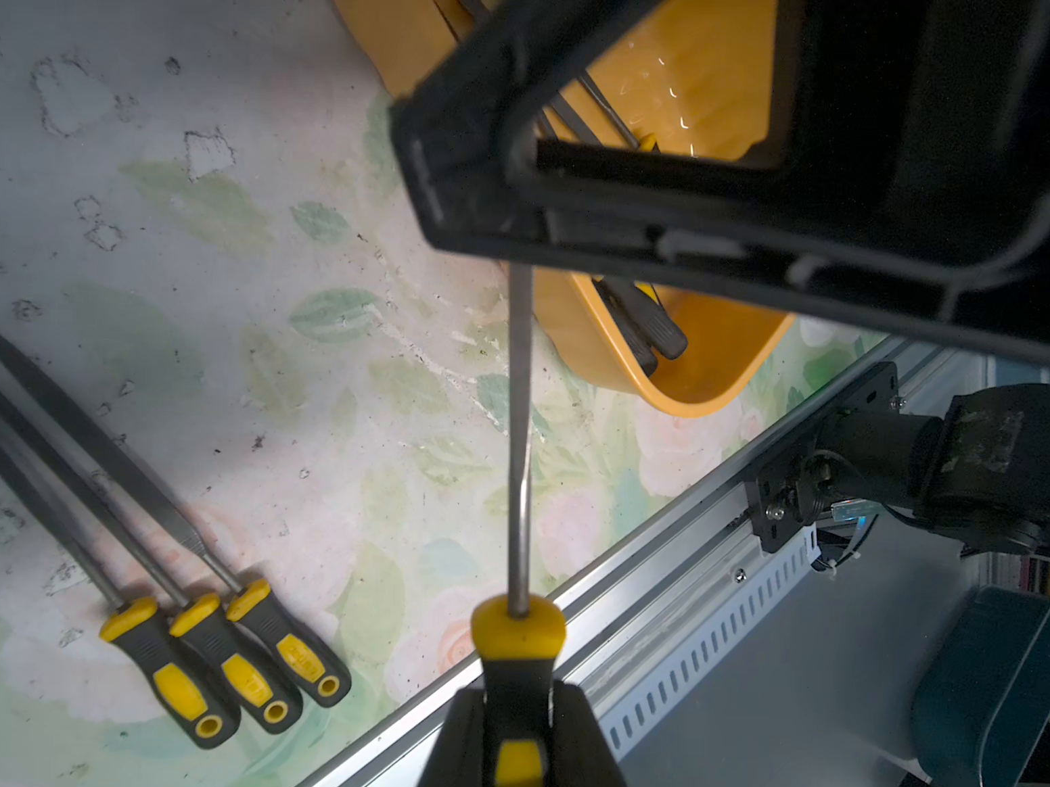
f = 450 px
From one end to the other, the black-and-yellow handle seen at (190, 694) is roughly 2.4 inches.
